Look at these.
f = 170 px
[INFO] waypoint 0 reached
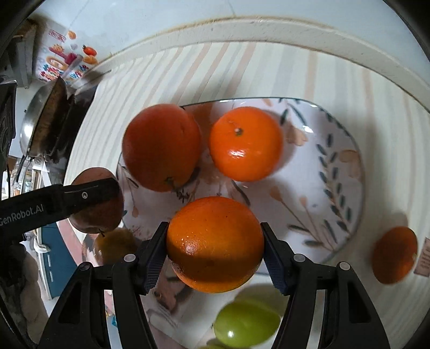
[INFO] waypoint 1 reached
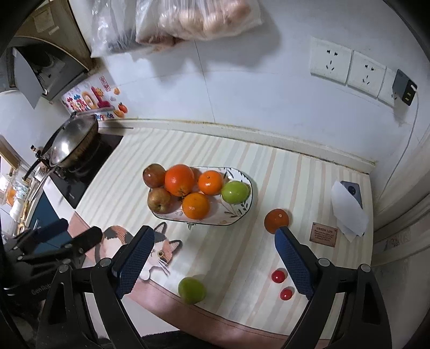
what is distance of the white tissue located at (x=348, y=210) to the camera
30.3 cm
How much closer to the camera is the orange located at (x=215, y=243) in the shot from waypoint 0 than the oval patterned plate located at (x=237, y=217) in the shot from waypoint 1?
27.8 cm
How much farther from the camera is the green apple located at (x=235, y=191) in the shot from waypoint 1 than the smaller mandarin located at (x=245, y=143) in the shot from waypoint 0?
25.6 cm
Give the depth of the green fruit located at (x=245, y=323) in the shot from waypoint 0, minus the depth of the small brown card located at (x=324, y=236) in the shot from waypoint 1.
-21.8 cm
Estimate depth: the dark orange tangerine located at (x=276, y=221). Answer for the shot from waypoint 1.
31.3 cm
